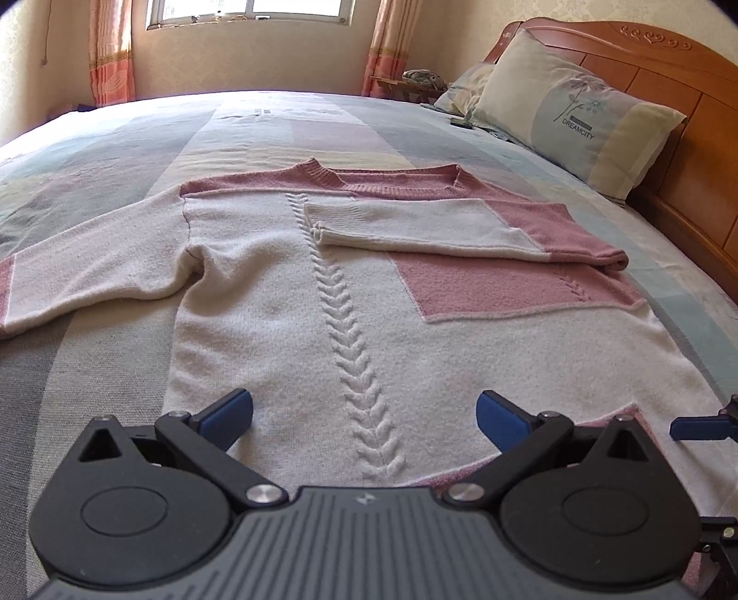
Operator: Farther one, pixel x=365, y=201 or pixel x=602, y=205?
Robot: pixel x=602, y=205
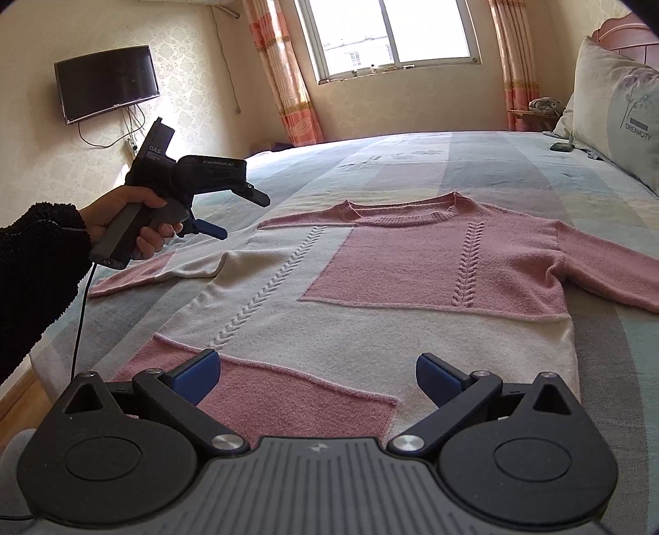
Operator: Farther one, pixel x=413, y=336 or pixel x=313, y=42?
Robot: pixel x=313, y=42
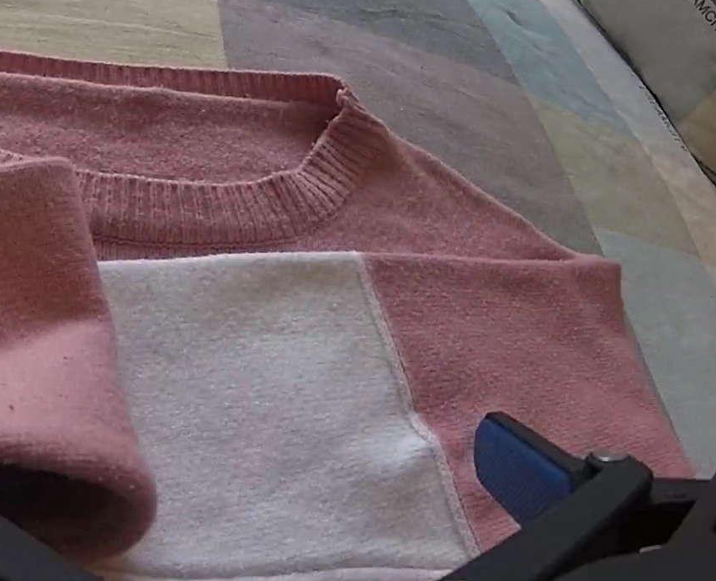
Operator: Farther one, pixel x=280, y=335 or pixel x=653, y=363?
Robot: pixel x=653, y=363
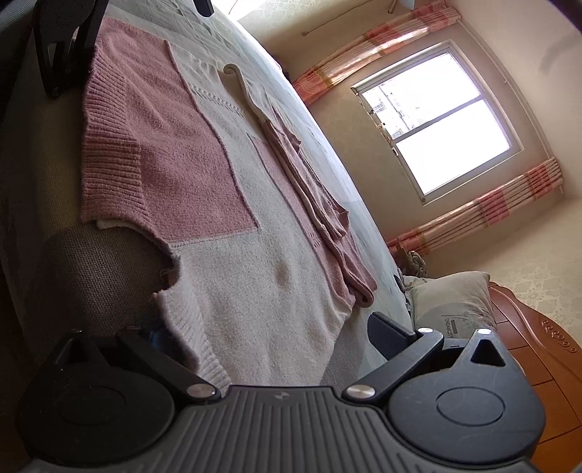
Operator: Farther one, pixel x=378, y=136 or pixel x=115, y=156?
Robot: pixel x=378, y=136
